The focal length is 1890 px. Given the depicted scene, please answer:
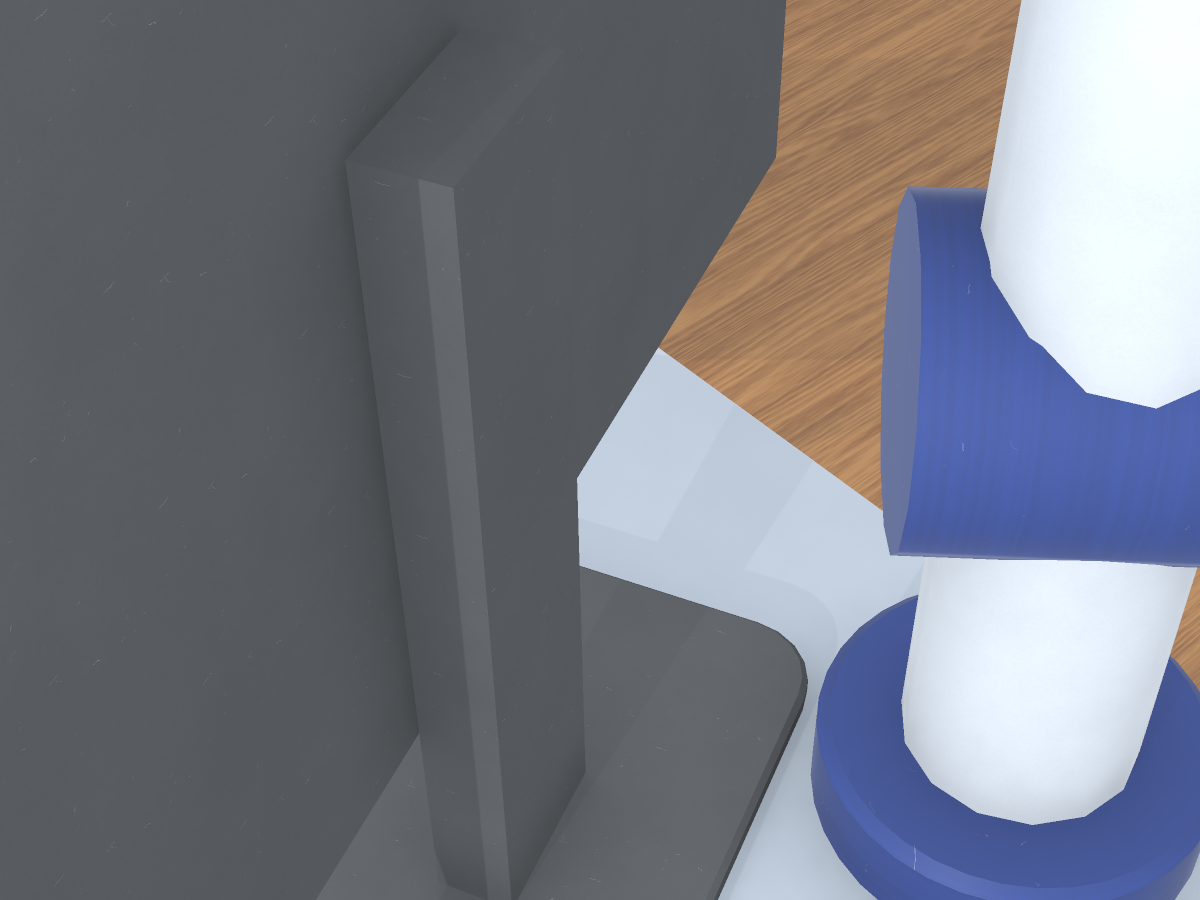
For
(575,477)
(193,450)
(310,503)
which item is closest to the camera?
(193,450)

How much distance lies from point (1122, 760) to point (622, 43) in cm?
25.4

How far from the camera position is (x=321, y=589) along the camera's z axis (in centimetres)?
44.2

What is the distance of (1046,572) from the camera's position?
0.488 m

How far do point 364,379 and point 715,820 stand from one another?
0.228 metres

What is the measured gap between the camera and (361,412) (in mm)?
436

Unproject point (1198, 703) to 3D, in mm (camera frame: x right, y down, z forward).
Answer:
(188, 80, 594)

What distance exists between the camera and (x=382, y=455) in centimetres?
45.4

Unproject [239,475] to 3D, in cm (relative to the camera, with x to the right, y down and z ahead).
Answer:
(-7.4, 0.5, 38.8)

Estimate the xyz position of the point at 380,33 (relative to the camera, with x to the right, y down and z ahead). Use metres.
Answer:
(-0.046, -0.087, 0.392)

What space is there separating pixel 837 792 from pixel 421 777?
0.134m

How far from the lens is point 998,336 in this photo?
1.447 feet

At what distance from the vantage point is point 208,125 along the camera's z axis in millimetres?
340

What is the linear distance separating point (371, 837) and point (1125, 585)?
0.810ft

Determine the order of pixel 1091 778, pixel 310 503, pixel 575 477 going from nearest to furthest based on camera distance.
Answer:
pixel 310 503 → pixel 575 477 → pixel 1091 778

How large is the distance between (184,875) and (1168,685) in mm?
328

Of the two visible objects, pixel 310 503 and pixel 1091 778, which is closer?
pixel 310 503

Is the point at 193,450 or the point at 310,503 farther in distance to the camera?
the point at 310,503

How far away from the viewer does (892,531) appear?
490 millimetres

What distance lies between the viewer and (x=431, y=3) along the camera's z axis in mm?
411

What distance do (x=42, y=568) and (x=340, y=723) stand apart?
0.514 feet

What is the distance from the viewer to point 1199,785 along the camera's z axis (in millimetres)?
572
